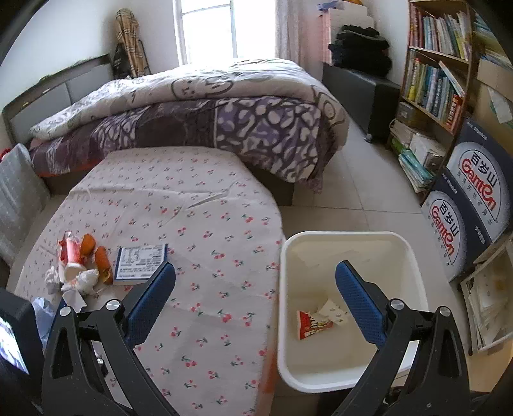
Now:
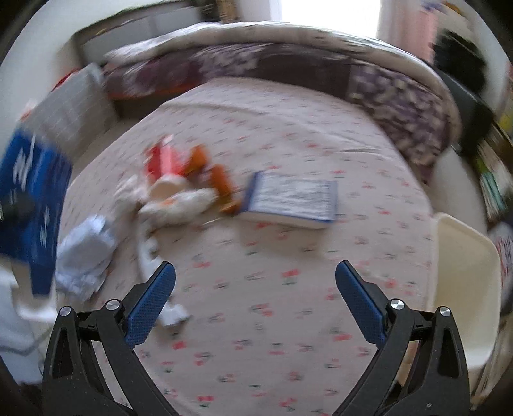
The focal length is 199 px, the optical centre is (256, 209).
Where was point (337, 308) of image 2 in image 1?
[181, 340]
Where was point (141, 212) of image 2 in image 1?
[62, 290]
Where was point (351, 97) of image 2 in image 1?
[215, 141]
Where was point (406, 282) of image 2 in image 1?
[242, 314]
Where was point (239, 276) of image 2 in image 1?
hidden
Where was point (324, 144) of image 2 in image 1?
[174, 206]
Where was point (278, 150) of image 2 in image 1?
[139, 223]
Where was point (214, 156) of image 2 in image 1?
[100, 238]
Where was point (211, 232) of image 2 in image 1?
[102, 298]
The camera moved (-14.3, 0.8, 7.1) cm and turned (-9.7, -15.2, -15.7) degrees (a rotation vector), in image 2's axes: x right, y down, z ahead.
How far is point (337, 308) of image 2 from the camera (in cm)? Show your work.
Same point in image 1: (181, 340)
Lens distortion: too large to triangulate
Depth: about 15.4 cm
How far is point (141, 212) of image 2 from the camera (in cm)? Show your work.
Same point in image 1: (62, 290)
Lens distortion: too large to triangulate
Depth: about 19.5 cm
